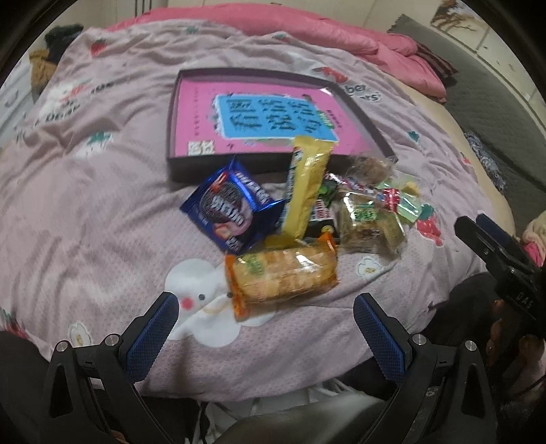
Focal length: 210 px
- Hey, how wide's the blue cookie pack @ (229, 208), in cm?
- 7.1 cm
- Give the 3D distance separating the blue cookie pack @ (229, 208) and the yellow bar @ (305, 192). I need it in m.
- 0.066 m
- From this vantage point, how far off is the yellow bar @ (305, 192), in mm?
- 177 mm
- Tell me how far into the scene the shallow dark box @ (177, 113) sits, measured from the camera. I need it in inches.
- 9.0 in
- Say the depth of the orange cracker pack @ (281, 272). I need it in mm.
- 155 mm
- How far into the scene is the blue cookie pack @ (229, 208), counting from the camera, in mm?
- 162 mm
